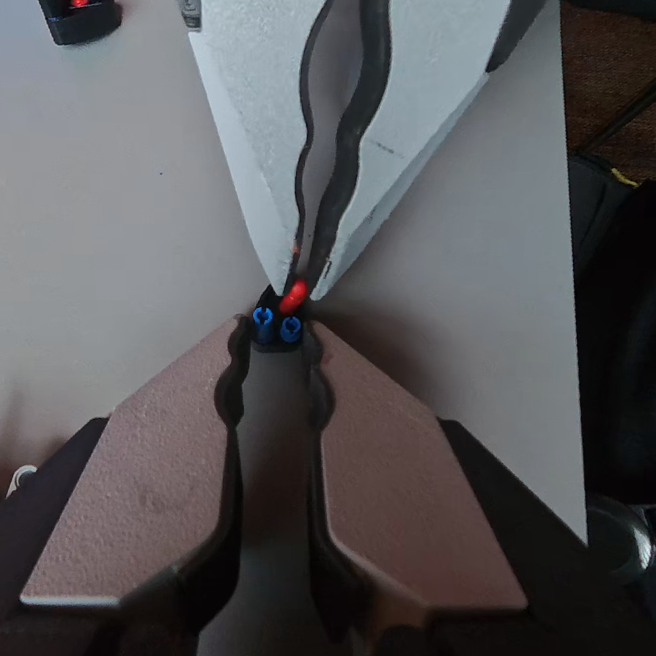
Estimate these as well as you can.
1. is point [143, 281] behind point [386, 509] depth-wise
yes
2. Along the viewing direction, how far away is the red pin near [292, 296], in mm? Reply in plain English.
The red pin near [292, 296] is at a depth of 140 mm.
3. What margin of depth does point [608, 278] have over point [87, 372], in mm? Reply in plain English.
Compared with point [87, 372], point [608, 278] is farther from the lens by 111 mm.
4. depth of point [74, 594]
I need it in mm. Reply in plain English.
From where the picture was taken, point [74, 594] is about 58 mm away.
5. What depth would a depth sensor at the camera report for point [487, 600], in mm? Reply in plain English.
The z-distance from the camera to point [487, 600] is 64 mm.
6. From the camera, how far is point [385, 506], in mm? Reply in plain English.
The estimated depth of point [385, 506] from the camera is 76 mm.
